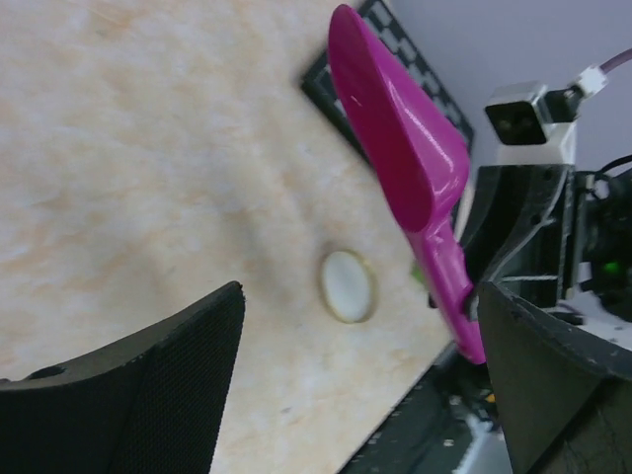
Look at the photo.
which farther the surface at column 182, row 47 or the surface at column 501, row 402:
the surface at column 182, row 47
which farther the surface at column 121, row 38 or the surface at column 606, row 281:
the surface at column 121, row 38
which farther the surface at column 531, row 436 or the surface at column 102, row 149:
the surface at column 102, row 149
